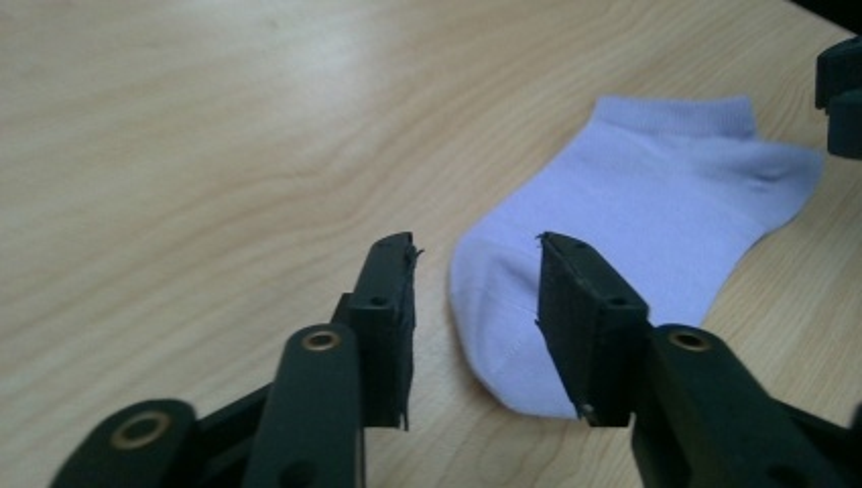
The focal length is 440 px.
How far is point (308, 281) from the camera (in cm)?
14.8
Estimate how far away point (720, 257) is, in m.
0.171
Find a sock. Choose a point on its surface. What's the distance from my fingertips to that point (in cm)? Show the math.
Where the fingertips would meet: at (468, 273), depth: about 11.4 cm
Sock: at (665, 188), depth: about 18.6 cm
Ahead = object depth - fingertip depth = 18.6 - 11.4 = 7.2 cm
Right of the fingertips: about 9.0 cm
Down from the fingertips: about -3.1 cm
Straight-line distance = sqrt(ahead^2 + right^2 + down^2) = sqrt(7.2^2 + 9.0^2 + (-3.1)^2) = 11.9 cm
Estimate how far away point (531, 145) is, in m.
0.196
